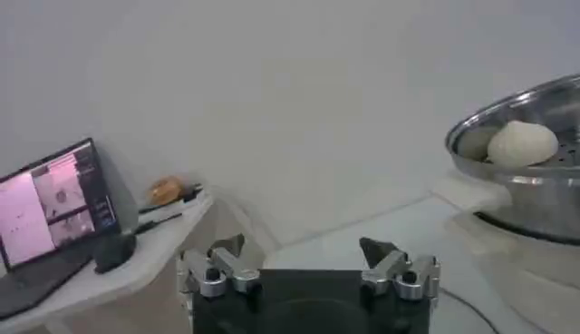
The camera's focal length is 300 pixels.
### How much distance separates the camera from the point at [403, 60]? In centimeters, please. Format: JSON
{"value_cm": 63.5}

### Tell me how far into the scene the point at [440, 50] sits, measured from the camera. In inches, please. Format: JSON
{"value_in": 24.5}

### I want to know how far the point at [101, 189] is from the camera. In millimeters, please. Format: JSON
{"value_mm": 743}

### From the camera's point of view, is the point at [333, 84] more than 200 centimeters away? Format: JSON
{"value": false}

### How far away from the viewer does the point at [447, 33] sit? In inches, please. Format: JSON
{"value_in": 24.2}

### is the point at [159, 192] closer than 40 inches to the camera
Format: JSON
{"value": true}

